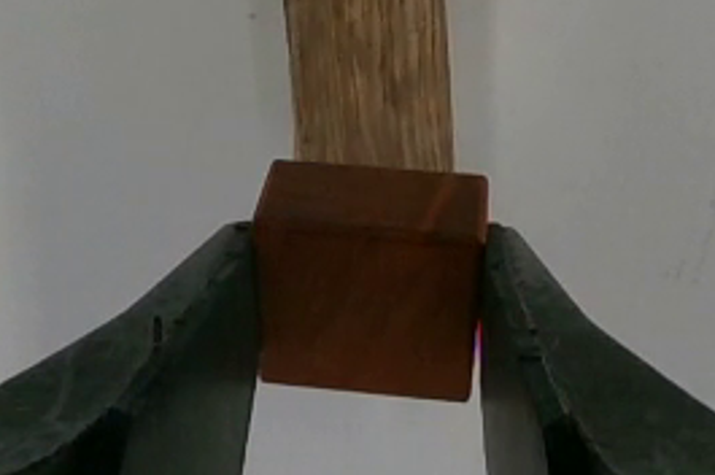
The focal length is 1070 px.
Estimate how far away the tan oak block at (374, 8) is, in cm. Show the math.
True span: about 2.9 cm
Edges: (284, 14), (443, 5)
Apparent span = sqrt((443 - 284)^2 + (14 - 5)^2) = 159 px
Depth = focal length * true span / apparent span = 1070 * 2.9 / 159 = 19.5 cm
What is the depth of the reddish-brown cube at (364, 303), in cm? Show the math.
True span: about 3.1 cm
Edges: (358, 391), (374, 168)
Apparent span = sqrt((374 - 358)^2 + (391 - 168)^2) = 224 px
Depth = focal length * true span / apparent span = 1070 * 3.1 / 224 = 14.8 cm
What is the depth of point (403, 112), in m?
0.20
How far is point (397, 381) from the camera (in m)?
0.14
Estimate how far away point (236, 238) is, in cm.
13.4
